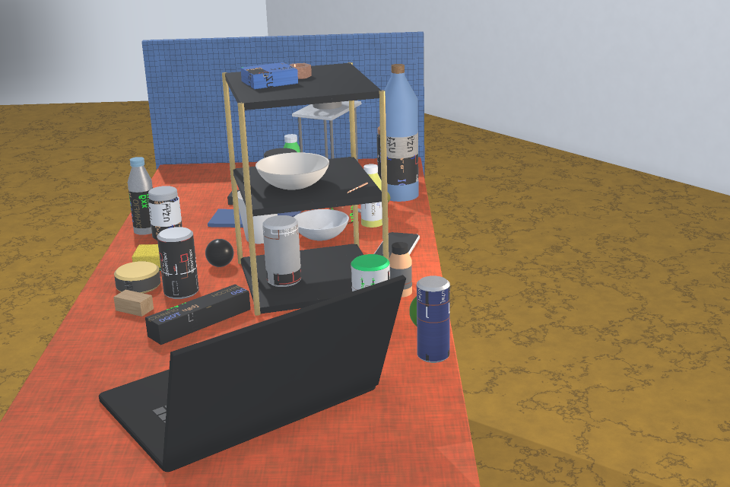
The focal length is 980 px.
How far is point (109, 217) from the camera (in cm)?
447.0
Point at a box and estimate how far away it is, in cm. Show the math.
Position in the image: (269, 75)
Edge pixels: (242, 79), (296, 72)
Size in pixels = √((296 − 242)² + (79 − 72)²) = 54 px
True size ≈ 9.8 cm
Depth = focal length × true size ÷ size in pixels = 980 × 9.8 ÷ 54 = 177.9 cm
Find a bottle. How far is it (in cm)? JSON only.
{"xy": [401, 265], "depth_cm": 179.0}
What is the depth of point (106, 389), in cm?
153.6
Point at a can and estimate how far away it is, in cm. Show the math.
Position in the image: (138, 277)
Edge pixels: (115, 277), (160, 277)
Size in pixels = 160 − 115 = 45 px
True size ≈ 8.3 cm
Depth = focal length × true size ÷ size in pixels = 980 × 8.3 ÷ 45 = 180.8 cm
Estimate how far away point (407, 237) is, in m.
2.064
